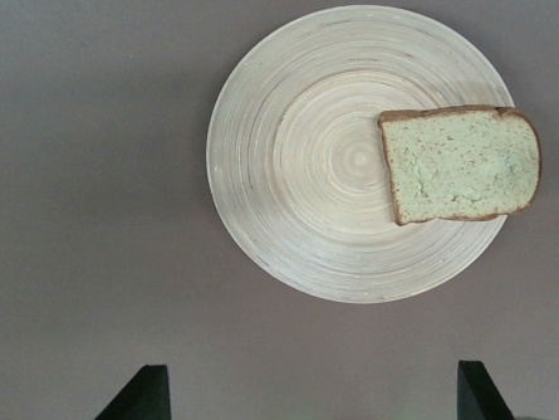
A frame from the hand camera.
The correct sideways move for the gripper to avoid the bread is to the left.
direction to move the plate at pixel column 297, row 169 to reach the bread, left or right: right
